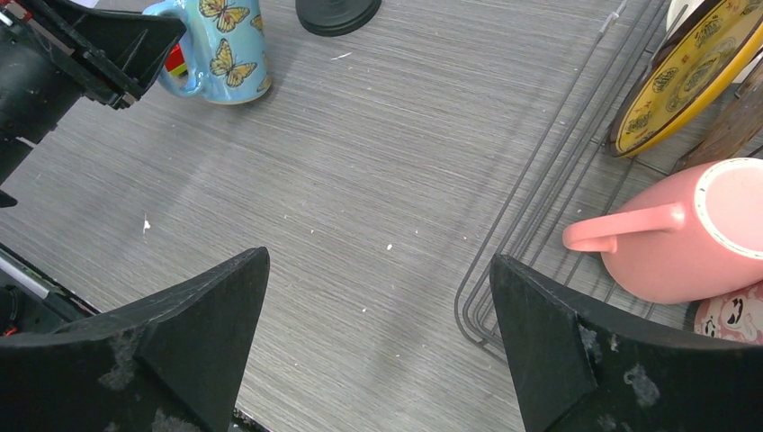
> If the gripper swept sideways toward the blue handle @ [181, 90], which of its sides, right or left, would the gripper reach first, as seen from the camera?
right
> If the gripper moved left, as seen from its wrist camera, would that carry it toward the pink mug @ [679, 242]?
no
> Measuring horizontal pixel position from the image's left edge, is the blue handle @ [181, 90] nearer to that edge than the pink mug @ [679, 242]?
yes
